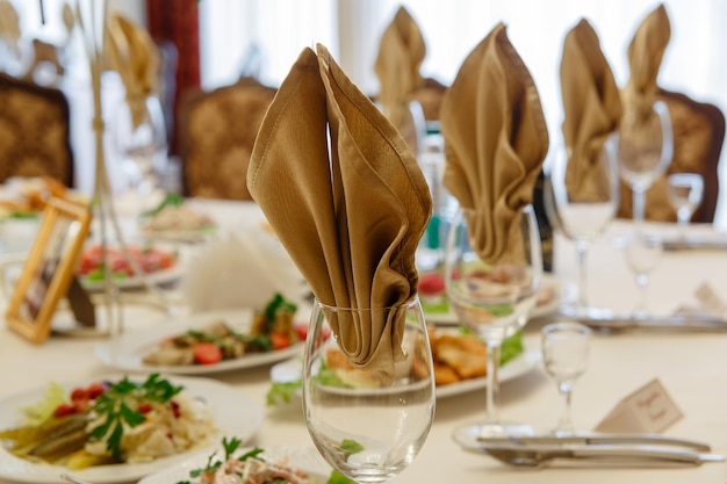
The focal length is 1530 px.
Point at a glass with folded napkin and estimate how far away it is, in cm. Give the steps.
Location: (492, 202)
Opposite edges: (492, 432), (499, 24)
Apparent size = √((499 − 492)² + (432 − 24)²) = 408 px
True size ≈ 36.8 cm
Distance from the camera = focal length × true size ÷ apparent size = 1530 × 36.8 ÷ 408 = 138.0 cm
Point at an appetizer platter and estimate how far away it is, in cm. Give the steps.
Location: (211, 341)
Opposite edges: (98, 355), (307, 325)
Apparent size = √((307 − 98)² + (355 − 325)²) = 211 px
True size ≈ 22.9 cm
Distance from the camera = focal length × true size ÷ apparent size = 1530 × 22.9 ÷ 211 = 166.1 cm
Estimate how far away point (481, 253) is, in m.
1.387
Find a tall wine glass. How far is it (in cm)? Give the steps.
Location: (491, 303)
Opposite edges: (475, 212), (489, 435)
Apparent size = √((489 − 475)² + (435 − 212)²) = 223 px
True size ≈ 20.2 cm
Distance from the camera = focal length × true size ÷ apparent size = 1530 × 20.2 ÷ 223 = 138.6 cm
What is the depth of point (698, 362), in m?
1.584
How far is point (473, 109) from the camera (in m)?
1.392
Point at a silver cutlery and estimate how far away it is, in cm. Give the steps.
Location: (596, 454)
Opposite edges: (480, 449), (724, 459)
Apparent size = √((724 − 480)² + (459 − 449)²) = 244 px
True size ≈ 20.8 cm
Distance from the camera = focal length × true size ÷ apparent size = 1530 × 20.8 ÷ 244 = 130.4 cm
